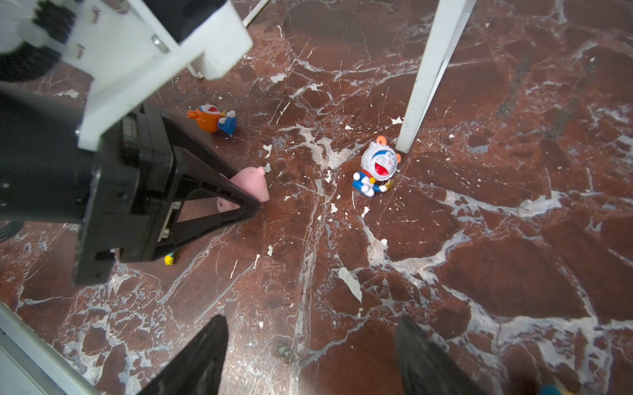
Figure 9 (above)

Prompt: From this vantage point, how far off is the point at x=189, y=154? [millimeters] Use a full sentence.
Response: The point at x=189, y=154 appears at a camera distance of 128 mm.

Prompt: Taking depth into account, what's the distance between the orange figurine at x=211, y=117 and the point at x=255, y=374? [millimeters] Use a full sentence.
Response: The Euclidean distance from the orange figurine at x=211, y=117 to the point at x=255, y=374 measures 230 mm.

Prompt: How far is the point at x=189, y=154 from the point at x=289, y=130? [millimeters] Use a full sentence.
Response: The Euclidean distance from the point at x=189, y=154 to the point at x=289, y=130 measures 139 mm.

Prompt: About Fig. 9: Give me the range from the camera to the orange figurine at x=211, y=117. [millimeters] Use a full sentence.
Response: The camera is separated from the orange figurine at x=211, y=117 by 245 mm.

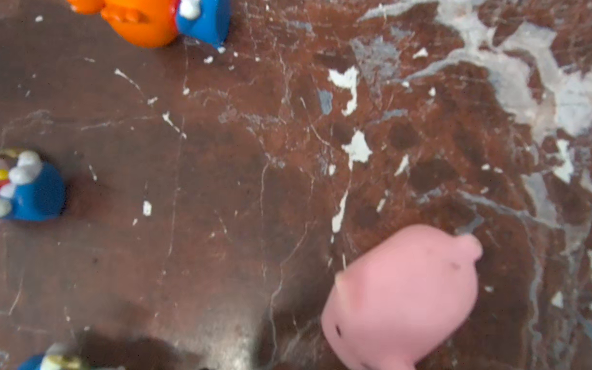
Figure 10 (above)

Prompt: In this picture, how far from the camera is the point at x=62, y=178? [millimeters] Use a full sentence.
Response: The point at x=62, y=178 lies at roughly 143 mm from the camera.

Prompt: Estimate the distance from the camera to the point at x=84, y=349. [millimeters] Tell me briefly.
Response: The depth of the point at x=84, y=349 is 130 mm.

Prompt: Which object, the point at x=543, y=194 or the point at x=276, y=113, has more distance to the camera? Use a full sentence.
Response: In terms of distance to the camera, between the point at x=543, y=194 and the point at x=276, y=113 the larger belongs to the point at x=276, y=113.

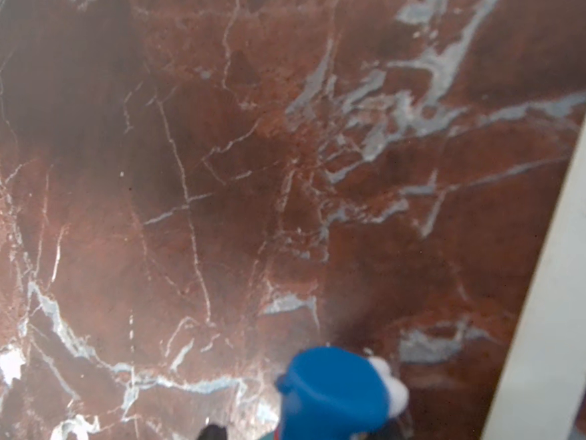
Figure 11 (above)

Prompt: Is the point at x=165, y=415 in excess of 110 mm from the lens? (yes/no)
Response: yes

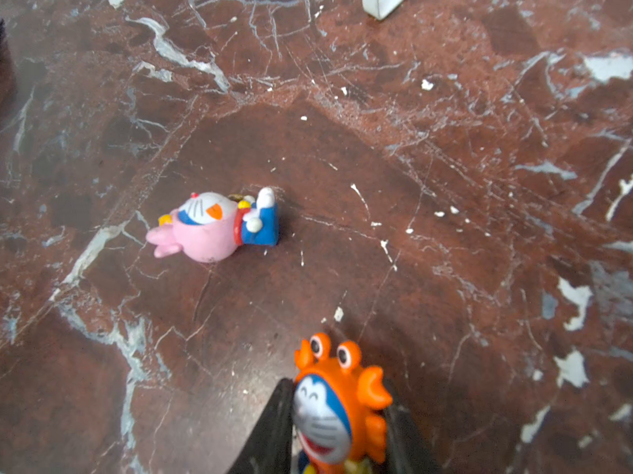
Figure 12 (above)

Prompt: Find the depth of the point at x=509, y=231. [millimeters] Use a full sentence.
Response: In camera coordinates, the point at x=509, y=231 has a depth of 104 mm.

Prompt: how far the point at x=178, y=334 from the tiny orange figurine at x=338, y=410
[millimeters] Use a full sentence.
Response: The Euclidean distance from the point at x=178, y=334 to the tiny orange figurine at x=338, y=410 measures 88 mm.

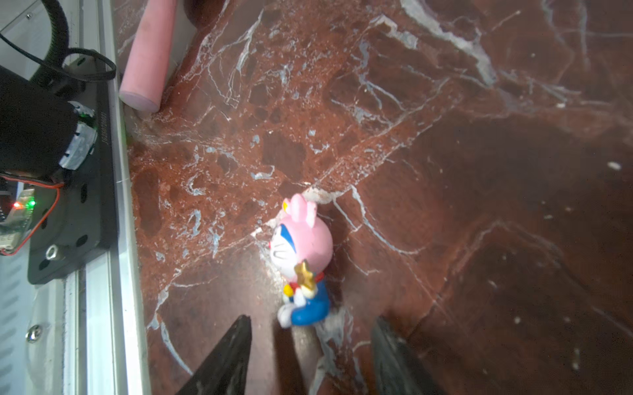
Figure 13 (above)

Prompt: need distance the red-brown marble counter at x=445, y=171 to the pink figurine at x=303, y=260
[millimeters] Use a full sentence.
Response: Between the red-brown marble counter at x=445, y=171 and the pink figurine at x=303, y=260, the distance is 79 mm.

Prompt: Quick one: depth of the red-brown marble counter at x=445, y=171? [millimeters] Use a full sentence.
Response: From the viewpoint of this photo, the red-brown marble counter at x=445, y=171 is 108 mm away.

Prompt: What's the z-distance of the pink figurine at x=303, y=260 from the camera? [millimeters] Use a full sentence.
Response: The pink figurine at x=303, y=260 appears at a camera distance of 89 mm.

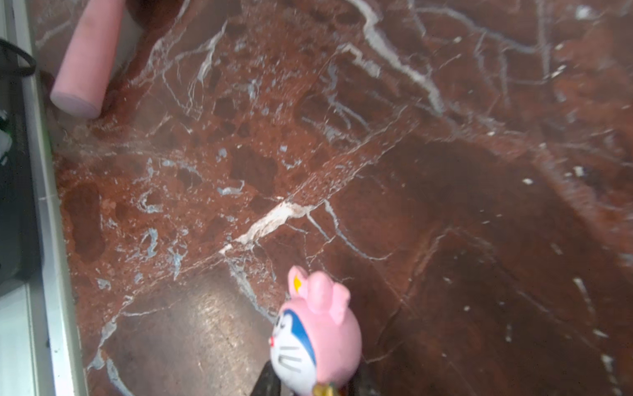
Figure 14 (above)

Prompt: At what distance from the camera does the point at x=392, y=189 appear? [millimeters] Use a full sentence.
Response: The distance from the camera to the point at x=392, y=189 is 154 mm.

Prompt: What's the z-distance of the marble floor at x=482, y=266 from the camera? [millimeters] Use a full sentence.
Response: The z-distance from the camera to the marble floor at x=482, y=266 is 134 mm.

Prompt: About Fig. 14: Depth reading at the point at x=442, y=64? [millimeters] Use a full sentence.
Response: The point at x=442, y=64 has a depth from the camera of 183 mm.

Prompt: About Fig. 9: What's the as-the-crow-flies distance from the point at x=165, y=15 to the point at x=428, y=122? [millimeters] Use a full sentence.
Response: A straight line from the point at x=165, y=15 to the point at x=428, y=122 would be 223 mm long.

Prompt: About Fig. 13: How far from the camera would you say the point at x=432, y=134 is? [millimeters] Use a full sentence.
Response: By my estimate, the point at x=432, y=134 is 114 mm from the camera.

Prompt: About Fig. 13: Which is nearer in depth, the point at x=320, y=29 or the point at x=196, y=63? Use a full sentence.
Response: From the camera's viewpoint, the closer of the point at x=320, y=29 and the point at x=196, y=63 is the point at x=320, y=29.

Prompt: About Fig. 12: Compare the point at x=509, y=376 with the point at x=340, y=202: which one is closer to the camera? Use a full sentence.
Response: Between the point at x=509, y=376 and the point at x=340, y=202, the lens is nearest to the point at x=509, y=376.

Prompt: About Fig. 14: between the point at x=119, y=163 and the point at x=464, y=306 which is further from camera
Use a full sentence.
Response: Of the point at x=119, y=163 and the point at x=464, y=306, the more remote from the camera is the point at x=119, y=163.

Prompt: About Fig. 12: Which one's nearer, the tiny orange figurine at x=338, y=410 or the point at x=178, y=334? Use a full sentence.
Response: Between the tiny orange figurine at x=338, y=410 and the point at x=178, y=334, the one that comes first in depth is the tiny orange figurine at x=338, y=410.

